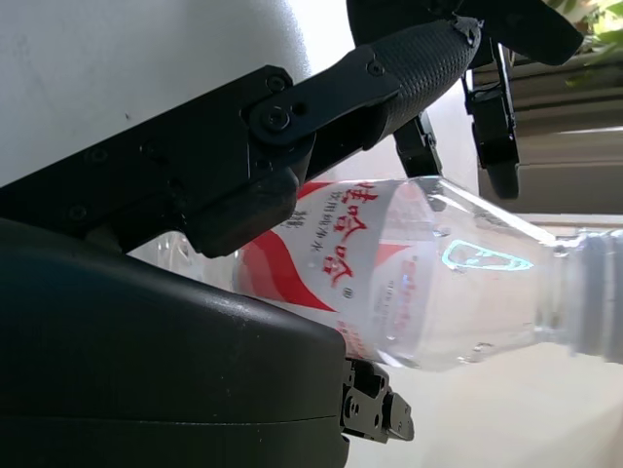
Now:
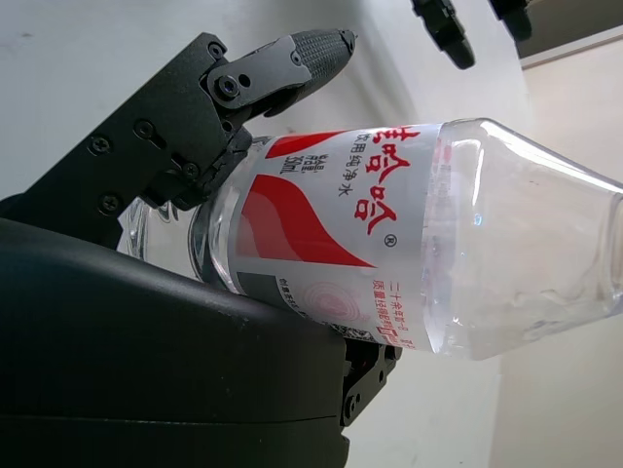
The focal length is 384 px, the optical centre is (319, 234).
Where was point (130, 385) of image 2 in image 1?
on the gripper
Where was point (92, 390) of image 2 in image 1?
on the gripper
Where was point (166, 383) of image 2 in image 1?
on the gripper
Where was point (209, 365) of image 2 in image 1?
on the gripper
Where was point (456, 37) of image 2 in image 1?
[430, 166]
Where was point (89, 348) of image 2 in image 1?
on the gripper
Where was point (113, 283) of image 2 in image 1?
on the gripper
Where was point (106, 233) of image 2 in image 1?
on the gripper
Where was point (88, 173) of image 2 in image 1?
on the gripper
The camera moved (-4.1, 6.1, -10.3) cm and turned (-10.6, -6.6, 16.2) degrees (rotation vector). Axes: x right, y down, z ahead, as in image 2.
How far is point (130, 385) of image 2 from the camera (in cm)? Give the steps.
Match in image 1: it moves with the camera, so can't triangulate
Depth: about 5.5 cm
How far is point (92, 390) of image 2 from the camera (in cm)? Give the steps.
Match in image 1: it moves with the camera, so can't triangulate
Depth: about 5.2 cm
